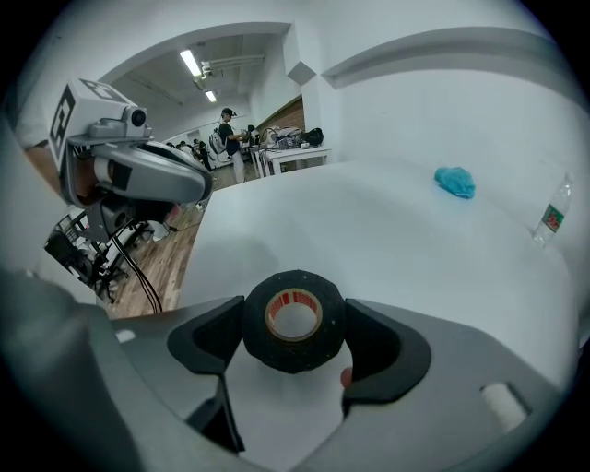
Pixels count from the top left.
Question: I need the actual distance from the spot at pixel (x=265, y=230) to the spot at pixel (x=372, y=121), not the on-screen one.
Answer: 122.5 cm

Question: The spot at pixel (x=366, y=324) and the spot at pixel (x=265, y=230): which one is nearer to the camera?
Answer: the spot at pixel (x=366, y=324)

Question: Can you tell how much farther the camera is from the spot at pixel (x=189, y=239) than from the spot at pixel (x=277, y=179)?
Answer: 112.3 cm

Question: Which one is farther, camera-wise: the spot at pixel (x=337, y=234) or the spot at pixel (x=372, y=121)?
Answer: the spot at pixel (x=372, y=121)

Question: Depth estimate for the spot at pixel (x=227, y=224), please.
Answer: 27.6 cm

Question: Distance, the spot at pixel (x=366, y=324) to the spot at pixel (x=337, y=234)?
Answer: 15.6 cm

